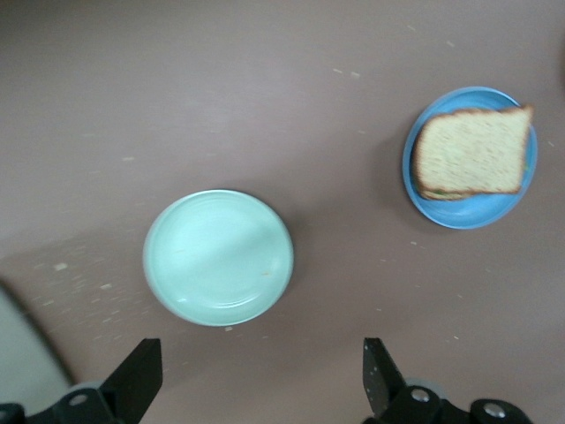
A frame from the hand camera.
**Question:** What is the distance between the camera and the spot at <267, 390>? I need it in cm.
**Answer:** About 55.3 cm

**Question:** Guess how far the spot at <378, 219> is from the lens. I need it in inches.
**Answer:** About 20.1 in

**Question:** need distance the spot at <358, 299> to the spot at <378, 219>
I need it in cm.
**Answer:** About 13.1 cm

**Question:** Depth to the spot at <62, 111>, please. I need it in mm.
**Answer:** About 431 mm

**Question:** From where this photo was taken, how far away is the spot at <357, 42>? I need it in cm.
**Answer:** About 45.4 cm

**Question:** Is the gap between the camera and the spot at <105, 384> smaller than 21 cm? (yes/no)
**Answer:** Yes

